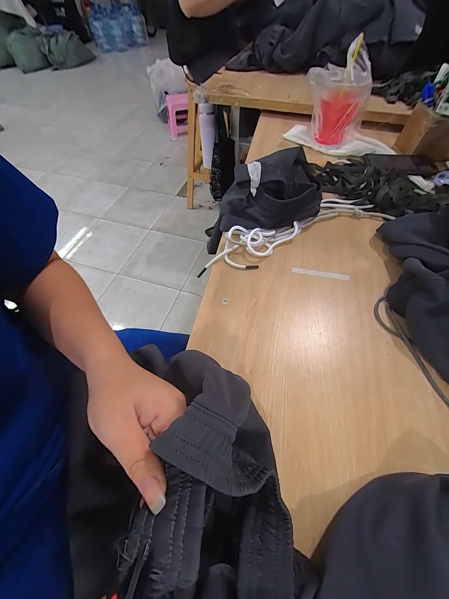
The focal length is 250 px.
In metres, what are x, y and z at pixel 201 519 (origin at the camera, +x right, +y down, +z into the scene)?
(-0.013, 0.121, 0.135)

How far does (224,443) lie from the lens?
156mm

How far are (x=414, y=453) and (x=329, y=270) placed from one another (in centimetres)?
28.0

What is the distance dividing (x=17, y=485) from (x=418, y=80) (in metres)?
1.252

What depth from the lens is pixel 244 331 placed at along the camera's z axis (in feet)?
1.238

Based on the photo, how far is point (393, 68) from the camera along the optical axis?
83.6cm

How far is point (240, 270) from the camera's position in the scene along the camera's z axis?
445 millimetres

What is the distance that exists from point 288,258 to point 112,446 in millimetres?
391

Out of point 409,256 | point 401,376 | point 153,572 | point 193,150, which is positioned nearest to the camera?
point 153,572

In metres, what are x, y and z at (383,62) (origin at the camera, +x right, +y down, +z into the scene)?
(0.529, -0.786, 0.815)

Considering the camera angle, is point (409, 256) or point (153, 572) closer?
point (153, 572)

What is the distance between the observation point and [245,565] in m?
0.191

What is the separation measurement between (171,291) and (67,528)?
3.803 feet

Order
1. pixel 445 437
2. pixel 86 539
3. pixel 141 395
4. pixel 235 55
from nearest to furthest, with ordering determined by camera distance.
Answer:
1. pixel 141 395
2. pixel 86 539
3. pixel 445 437
4. pixel 235 55

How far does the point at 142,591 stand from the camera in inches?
4.99

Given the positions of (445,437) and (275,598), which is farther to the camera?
(445,437)

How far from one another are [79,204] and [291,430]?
208.2 centimetres

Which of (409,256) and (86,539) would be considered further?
(409,256)

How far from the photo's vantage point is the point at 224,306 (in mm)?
405

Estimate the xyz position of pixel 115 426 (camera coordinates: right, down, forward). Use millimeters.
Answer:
(-75, 87, 169)

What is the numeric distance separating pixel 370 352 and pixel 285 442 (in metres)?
0.177

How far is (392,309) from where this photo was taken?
39.0 centimetres

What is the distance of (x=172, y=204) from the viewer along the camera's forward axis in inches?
72.27
